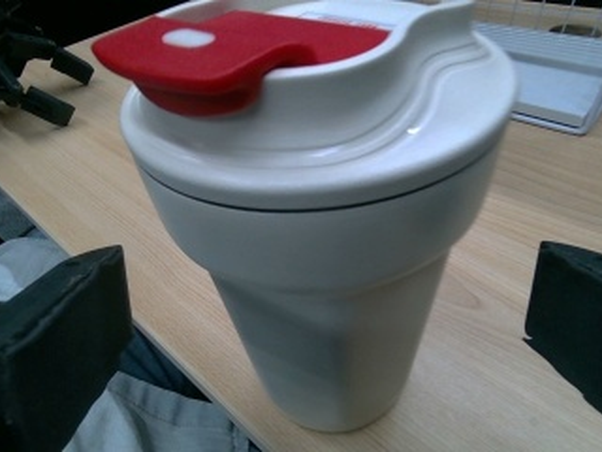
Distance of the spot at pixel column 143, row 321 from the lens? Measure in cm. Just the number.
21.8
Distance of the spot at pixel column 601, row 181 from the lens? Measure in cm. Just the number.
26.9
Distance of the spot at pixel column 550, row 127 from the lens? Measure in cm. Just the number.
31.5
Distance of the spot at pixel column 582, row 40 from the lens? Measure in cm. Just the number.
38.7
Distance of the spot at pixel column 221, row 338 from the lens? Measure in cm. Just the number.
20.8
